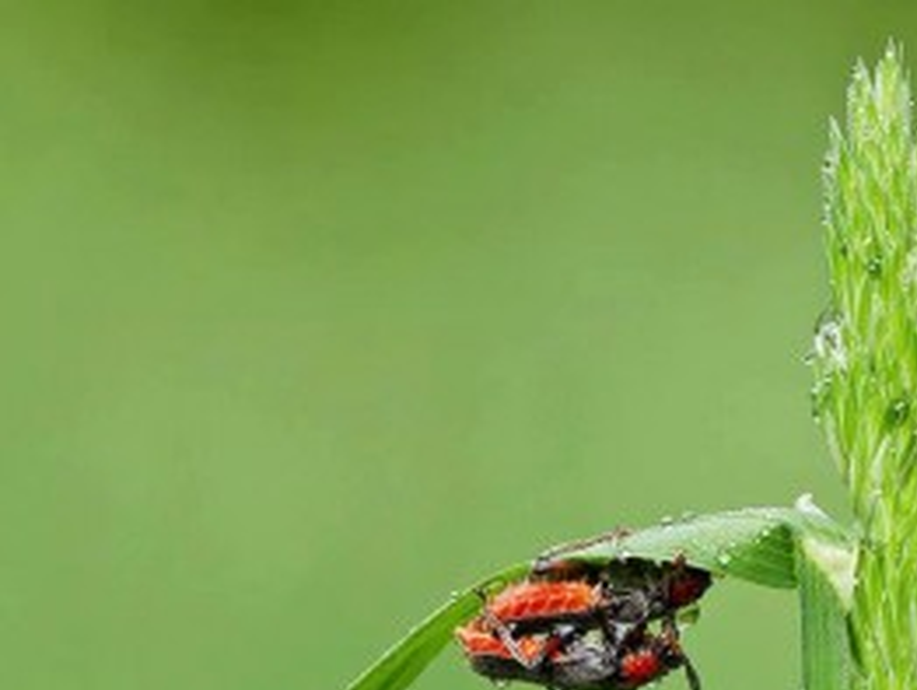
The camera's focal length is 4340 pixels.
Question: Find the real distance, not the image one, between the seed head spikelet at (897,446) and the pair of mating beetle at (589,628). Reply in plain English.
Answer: A string stretched from the seed head spikelet at (897,446) to the pair of mating beetle at (589,628) would measure 1.5 inches.

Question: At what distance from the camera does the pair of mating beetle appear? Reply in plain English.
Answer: Judging by eye, the pair of mating beetle is 10.4 inches from the camera.

